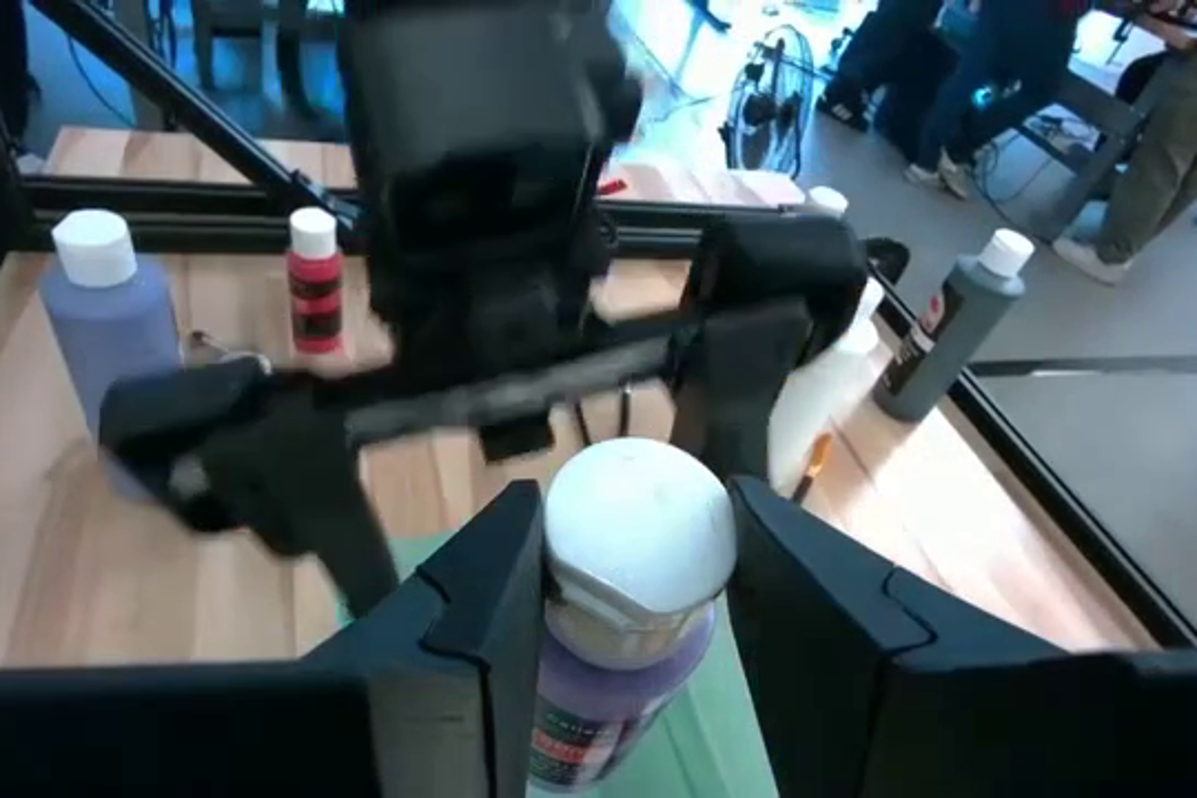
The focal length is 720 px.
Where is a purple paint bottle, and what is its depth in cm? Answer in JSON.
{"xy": [639, 528], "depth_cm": 9.6}
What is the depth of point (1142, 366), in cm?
249.1
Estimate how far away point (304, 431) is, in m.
0.153
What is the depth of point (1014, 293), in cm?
50.6
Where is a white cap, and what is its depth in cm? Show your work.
Location: (91, 231)
Endpoints: (84, 211), (103, 286)
Size in pixels = sqrt((103 - 84)**2 + (286 - 211)**2) = 77 px
True size ~ 3.3 cm
Distance = focal length * true size / size in pixels = 720 * 3.3 / 77 = 30.9 cm
